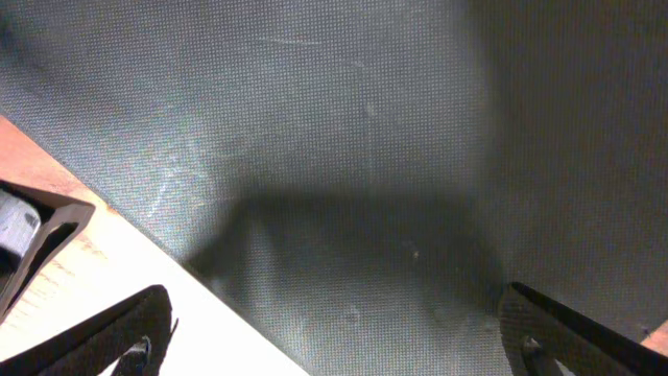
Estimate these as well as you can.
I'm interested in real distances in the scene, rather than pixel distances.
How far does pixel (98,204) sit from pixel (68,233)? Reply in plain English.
Roughly 45 millimeters in a straight line.

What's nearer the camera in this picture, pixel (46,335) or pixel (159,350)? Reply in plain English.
Pixel (159,350) sits closer.

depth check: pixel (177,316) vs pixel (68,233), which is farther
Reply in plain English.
It would be pixel (177,316).

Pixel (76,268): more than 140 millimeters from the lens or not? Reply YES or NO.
YES

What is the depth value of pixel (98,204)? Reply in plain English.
Roughly 193 millimeters from the viewpoint.

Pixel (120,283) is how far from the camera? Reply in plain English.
198 millimeters or so.

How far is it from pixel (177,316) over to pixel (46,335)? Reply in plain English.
88 millimeters

